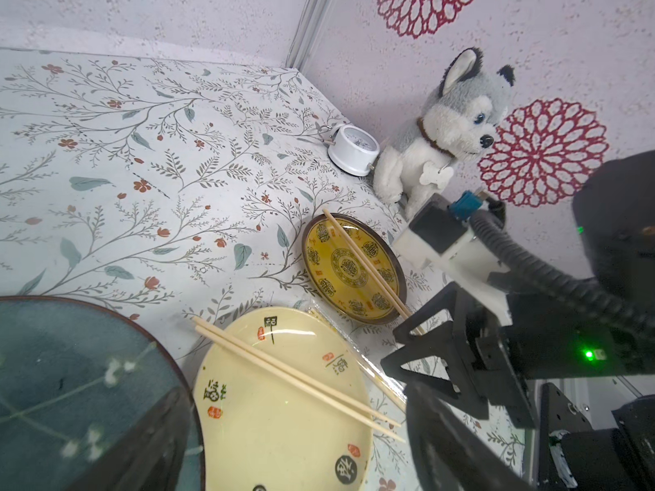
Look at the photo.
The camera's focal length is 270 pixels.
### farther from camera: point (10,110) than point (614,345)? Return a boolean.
True

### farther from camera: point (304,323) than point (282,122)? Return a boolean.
False

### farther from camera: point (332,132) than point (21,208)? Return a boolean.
True

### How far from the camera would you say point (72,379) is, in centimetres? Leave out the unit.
15.5

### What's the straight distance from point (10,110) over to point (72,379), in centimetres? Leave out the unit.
27.4

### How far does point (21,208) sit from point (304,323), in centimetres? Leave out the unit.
25.6

